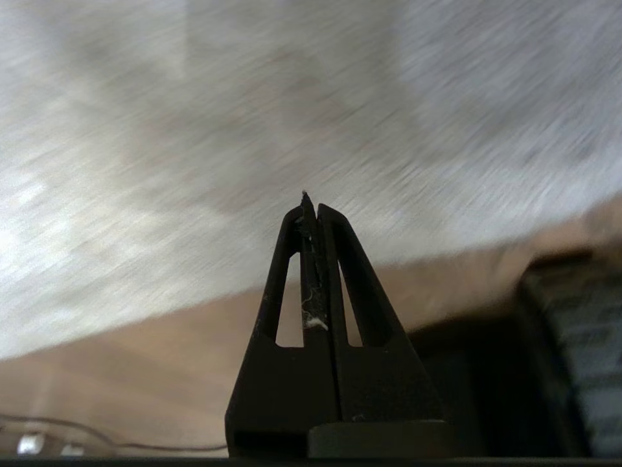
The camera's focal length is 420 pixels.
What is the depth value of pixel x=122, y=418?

764mm

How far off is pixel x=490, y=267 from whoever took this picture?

344mm

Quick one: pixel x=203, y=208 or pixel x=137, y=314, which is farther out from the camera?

pixel x=137, y=314

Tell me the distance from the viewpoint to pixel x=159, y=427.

838mm

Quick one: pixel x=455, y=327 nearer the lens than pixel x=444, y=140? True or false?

false

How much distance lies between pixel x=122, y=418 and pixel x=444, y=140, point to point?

800mm

